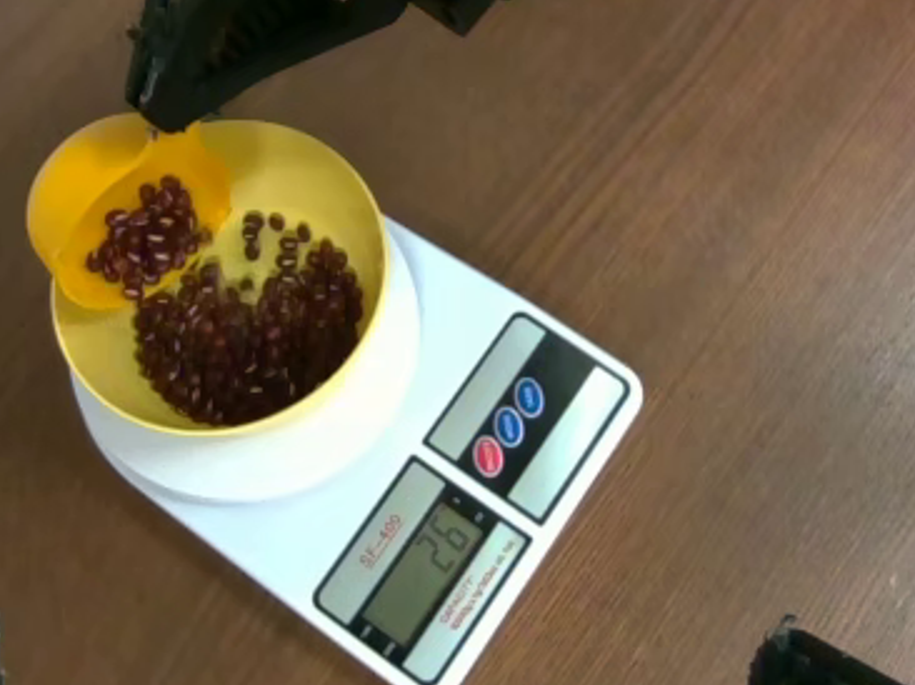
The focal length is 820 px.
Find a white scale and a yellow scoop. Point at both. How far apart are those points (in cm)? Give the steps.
White scale: at (398, 551), depth ≈ 30.8 cm
Yellow scoop: at (116, 161), depth ≈ 24.1 cm
Gap across the image ≈ 15.5 cm
Depth gap = 30.8 - 24.1 = 6.7 cm
Total distance = √(gap across the image² + depth gap²) = √(15.5² + 6.7²) = 16.9 cm
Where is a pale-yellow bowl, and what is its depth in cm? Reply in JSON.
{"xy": [293, 178], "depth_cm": 31.2}
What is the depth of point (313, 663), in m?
0.317
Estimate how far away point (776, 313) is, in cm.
34.3
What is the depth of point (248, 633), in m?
0.323
